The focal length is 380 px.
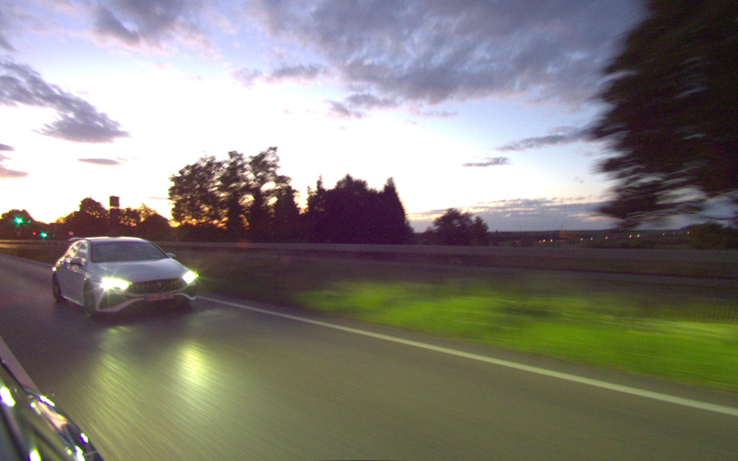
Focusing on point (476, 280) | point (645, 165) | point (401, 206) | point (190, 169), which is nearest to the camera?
point (476, 280)

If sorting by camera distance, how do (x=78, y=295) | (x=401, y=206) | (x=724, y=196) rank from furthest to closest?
(x=401, y=206)
(x=724, y=196)
(x=78, y=295)

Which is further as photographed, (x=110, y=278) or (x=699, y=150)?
(x=699, y=150)

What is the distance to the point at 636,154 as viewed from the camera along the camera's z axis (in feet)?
53.3

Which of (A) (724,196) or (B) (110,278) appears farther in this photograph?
(A) (724,196)

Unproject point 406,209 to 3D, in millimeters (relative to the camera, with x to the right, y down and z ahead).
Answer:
(3812, -1728, 34189)

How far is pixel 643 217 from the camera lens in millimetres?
17846

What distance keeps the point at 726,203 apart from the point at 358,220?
2472cm

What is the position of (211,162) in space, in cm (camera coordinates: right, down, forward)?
(-1686, -723, 4268)

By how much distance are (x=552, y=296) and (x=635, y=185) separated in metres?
16.2

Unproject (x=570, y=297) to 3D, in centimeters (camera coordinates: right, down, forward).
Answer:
(290, 94, 538)

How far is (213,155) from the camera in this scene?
42146 millimetres

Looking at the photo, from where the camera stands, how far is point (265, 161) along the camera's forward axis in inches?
1551

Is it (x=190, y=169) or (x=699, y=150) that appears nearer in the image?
(x=699, y=150)

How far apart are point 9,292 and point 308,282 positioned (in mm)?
8901

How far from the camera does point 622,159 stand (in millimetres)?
16498

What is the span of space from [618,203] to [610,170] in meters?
1.52

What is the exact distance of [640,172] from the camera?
17280 millimetres

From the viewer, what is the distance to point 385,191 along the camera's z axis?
115 ft

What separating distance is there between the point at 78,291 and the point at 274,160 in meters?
32.1

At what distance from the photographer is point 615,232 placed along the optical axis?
1865 cm

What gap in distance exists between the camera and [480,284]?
673 cm

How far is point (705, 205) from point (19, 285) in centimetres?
2734
